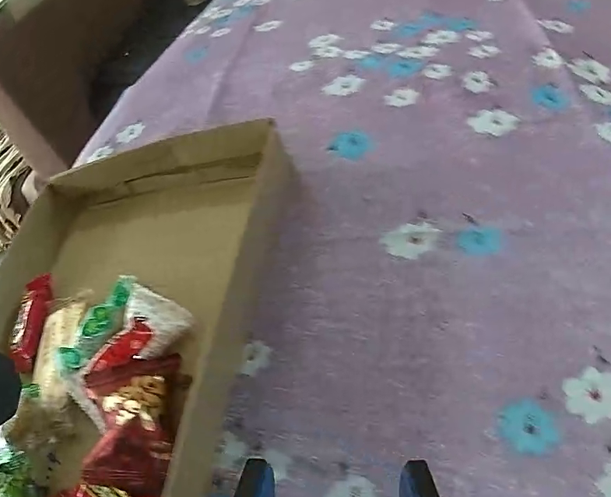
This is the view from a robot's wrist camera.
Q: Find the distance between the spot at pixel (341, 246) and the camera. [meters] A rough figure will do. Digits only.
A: 0.24
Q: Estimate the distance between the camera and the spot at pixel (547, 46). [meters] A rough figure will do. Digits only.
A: 0.28
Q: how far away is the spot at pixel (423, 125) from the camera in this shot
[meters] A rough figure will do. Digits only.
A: 0.27
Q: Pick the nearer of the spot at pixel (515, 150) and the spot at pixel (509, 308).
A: spot at pixel (509, 308)
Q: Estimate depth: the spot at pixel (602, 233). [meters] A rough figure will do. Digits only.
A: 0.19
